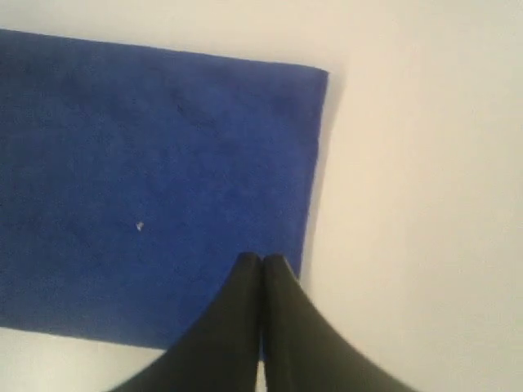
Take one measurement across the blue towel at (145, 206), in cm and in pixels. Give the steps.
Actual size ~ 19.4 cm
Edge pixels: (129, 343), (164, 49)
Size in pixels = sqrt((164 - 129)**2 + (343 - 49)**2) = 296 px
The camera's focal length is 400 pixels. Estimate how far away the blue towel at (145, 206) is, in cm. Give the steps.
Depth = focal length * actual size / size in pixels = 400 * 19.4 / 296 = 26.2 cm
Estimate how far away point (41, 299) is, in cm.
25.7
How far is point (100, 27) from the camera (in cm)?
29.7
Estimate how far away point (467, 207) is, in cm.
25.1
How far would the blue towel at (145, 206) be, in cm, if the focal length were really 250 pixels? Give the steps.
Depth = focal length * actual size / size in pixels = 250 * 19.4 / 296 = 16.4 cm
